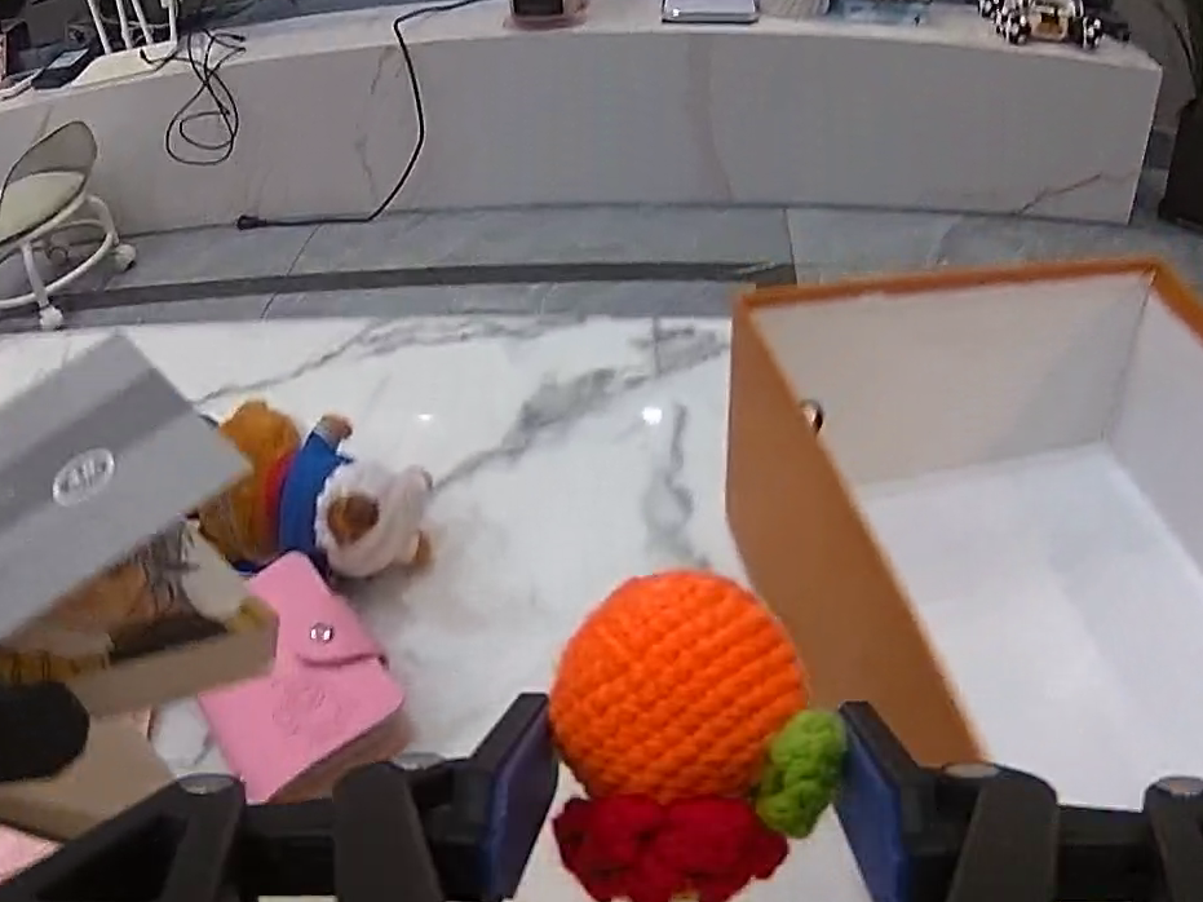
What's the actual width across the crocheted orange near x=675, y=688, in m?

0.036 m

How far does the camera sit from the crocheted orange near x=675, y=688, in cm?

12.9 cm

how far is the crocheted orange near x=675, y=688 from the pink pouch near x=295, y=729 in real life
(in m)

0.263 m

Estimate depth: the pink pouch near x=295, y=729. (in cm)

33.6 cm

